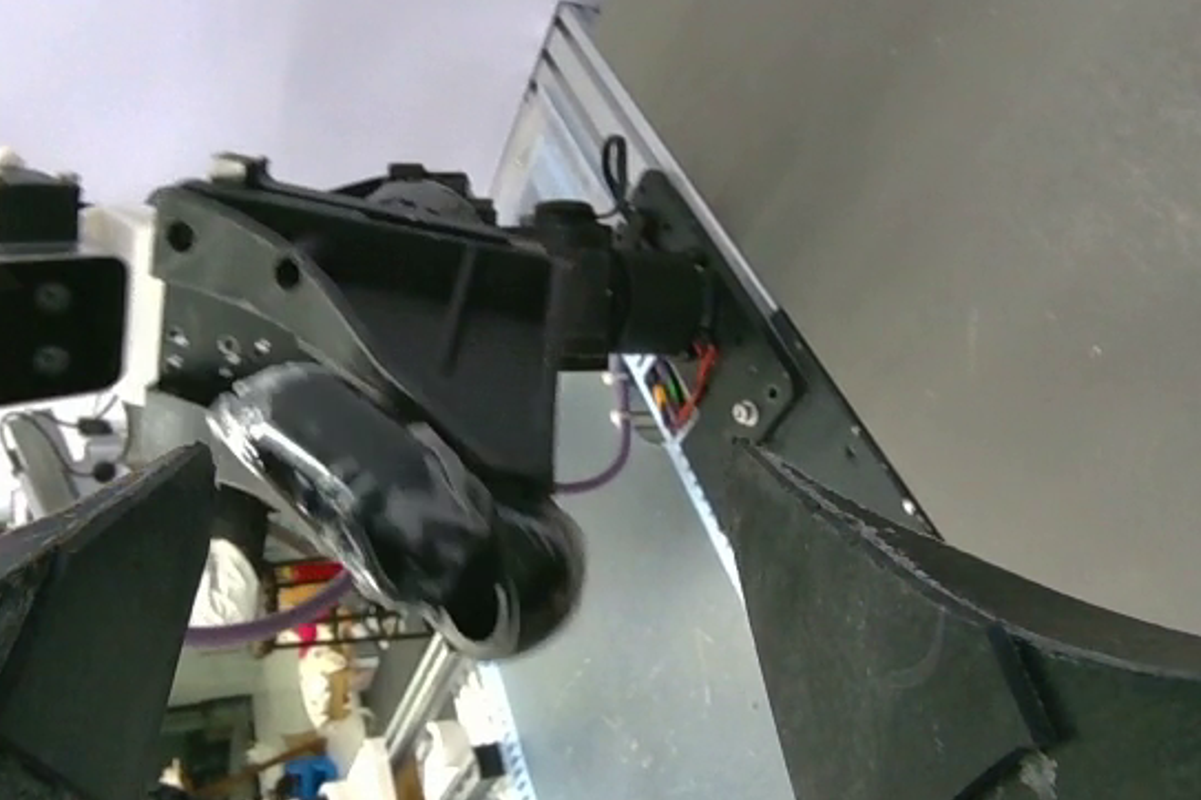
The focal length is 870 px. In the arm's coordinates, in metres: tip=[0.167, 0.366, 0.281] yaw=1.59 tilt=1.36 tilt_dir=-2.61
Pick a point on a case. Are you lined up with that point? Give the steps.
Case: pixel (416, 507)
Going straight down, the gripper lands at: (471, 464)
Error right in the picture ~ 0.015 m, ignoring height (the point only appears left of the landing spot because of the viewpoint)
Error up in the picture ~ -0.006 m
Picture right, in the arm's axes = (cos(yaw), sin(yaw)) = (cos(1.59), sin(1.59)) = (-0.019, 1.000)
Picture up, in the arm's axes = (-sin(yaw), cos(yaw)) = (-1.000, -0.019)
Move = error right * picture right + error up * picture up = 0.015 * (-0.019, 1.000) + (-0.006) * (-1.000, -0.019) = (0.006, 0.015) m
New position = tip + move = (0.167, 0.366) + (0.006, 0.015) = (0.173, 0.381) m
Distance to move = sqrt(0.006**2 + 0.015**2) = 0.016 m
Lined up (within 0.02 m)? 0.016 < 0.02, so yes
